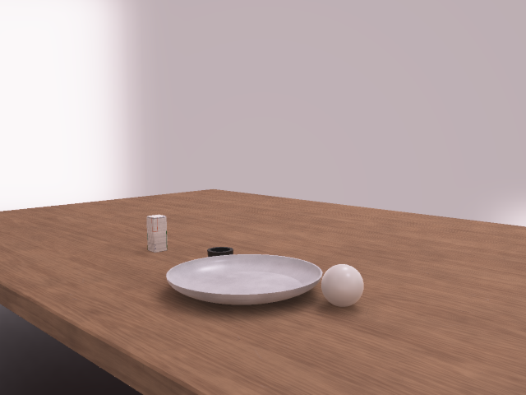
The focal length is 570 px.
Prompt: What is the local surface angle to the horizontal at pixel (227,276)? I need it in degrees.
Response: 1

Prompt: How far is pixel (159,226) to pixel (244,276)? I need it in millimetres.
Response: 208

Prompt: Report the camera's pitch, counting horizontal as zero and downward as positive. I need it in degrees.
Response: 7

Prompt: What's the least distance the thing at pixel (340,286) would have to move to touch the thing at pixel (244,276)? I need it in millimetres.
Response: 8

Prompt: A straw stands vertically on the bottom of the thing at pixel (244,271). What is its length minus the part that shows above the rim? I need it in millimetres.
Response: 17

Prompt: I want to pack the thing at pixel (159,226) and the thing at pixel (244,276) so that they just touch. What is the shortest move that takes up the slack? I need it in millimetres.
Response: 153

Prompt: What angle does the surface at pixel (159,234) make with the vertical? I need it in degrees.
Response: 0

